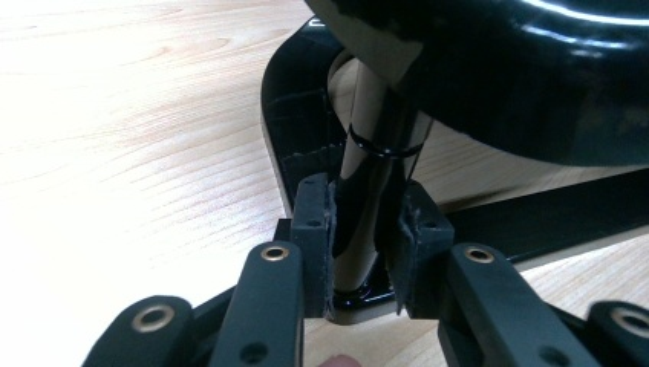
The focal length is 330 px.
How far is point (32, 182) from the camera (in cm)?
14.4
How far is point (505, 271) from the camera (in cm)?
6.6
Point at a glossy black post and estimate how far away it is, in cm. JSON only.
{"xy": [391, 126], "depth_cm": 6.9}
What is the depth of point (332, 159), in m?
0.14
